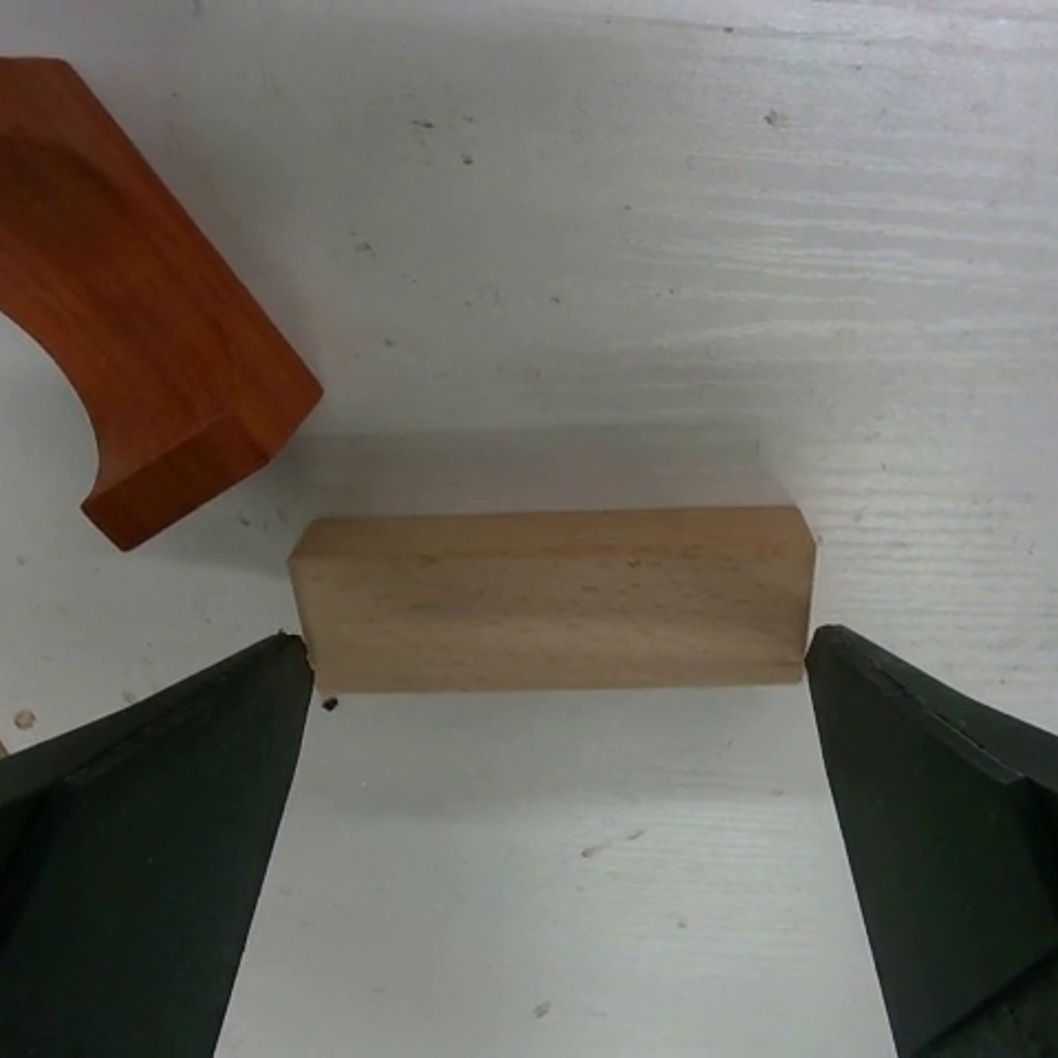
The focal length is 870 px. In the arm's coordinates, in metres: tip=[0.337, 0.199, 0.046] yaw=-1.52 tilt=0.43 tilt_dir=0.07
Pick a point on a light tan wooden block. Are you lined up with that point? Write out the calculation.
Light tan wooden block: pixel (600, 596)
Spot straight below the gripper: (559, 632)
Offset right in the image ≈ 0.007 m
Offset up in the image ≈ 0.008 m
Image right, in the arm's axes = (cos(yaw), sin(yaw)) = (cos(-1.52), sin(-1.52)) = (0.051, -0.999)
Image up, in the arm's axes = (-sin(yaw), cos(yaw)) = (0.999, 0.051)
Move = offset right · image right + offset up · image up = 0.007 · (0.051, -0.999) + 0.008 · (0.999, 0.051) = (0.008, -0.007) m
New position = tip + move = (0.337, 0.199) + (0.008, -0.007) = (0.345, 0.192) m
Length of the move = √(0.008² + (-0.007)²) = 0.011 m
Lined up (within 0.02 m)? 0.011 < 0.02, so yes
